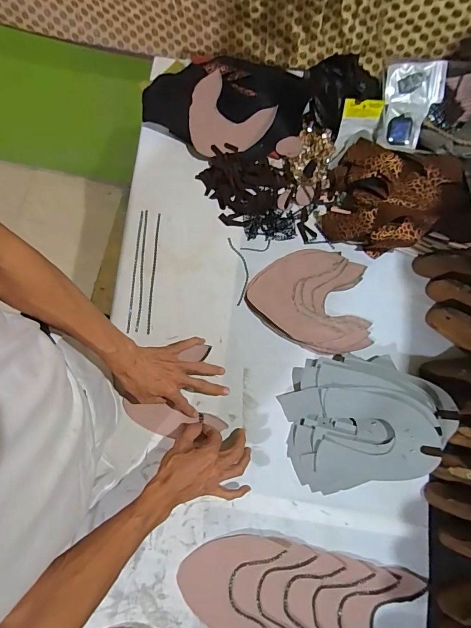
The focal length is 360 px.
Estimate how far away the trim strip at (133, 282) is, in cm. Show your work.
Endpoints: (144, 210), (126, 333)
True size ≈ 23.2 cm
Size in the image = √((144 − 126)² + (333 − 210)²) = 124 px
Distance from the camera = focal length × true size ÷ size in the image = 360 × 23.2 ÷ 124 = 67.4 cm
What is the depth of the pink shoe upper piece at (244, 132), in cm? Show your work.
Endpoints: (194, 86), (266, 131)
True size ≈ 16.6 cm
Size in the image = √((266 − 194)² + (131 − 86)²) = 85 px
Distance from the camera = focal length × true size ÷ size in the image = 360 × 16.6 ÷ 85 = 70.3 cm
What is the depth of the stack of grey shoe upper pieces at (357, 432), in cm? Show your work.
Endpoints: (284, 415), (459, 415)
True size ≈ 28.2 cm
Size in the image = 459 − 284 = 175 px
Distance from the camera = focal length × true size ÷ size in the image = 360 × 28.2 ÷ 175 = 58.0 cm
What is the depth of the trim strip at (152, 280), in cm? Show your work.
Endpoints: (158, 213), (148, 334)
True size ≈ 22.8 cm
Size in the image = √((158 − 148)² + (334 − 213)²) = 121 px
Distance from the camera = focal length × true size ÷ size in the image = 360 × 22.8 ÷ 121 = 67.8 cm
